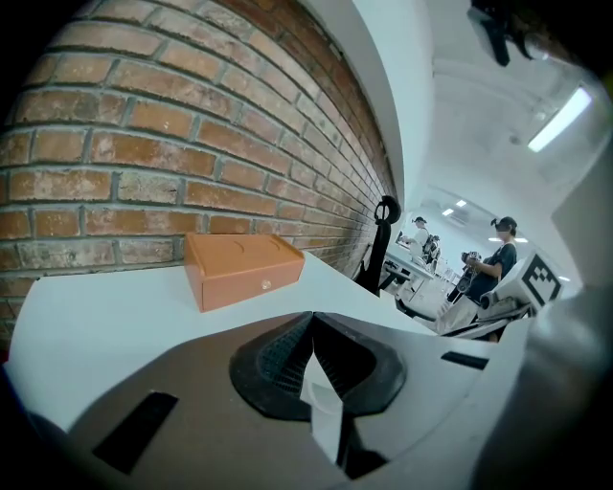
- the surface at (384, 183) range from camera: 109.7 cm.
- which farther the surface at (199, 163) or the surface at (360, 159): The surface at (360, 159).
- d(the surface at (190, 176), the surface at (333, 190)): 50.0 cm.
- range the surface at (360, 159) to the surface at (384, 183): 61.7 cm.
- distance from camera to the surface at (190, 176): 20.4 cm.
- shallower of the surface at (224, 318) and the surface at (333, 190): The surface at (224, 318).
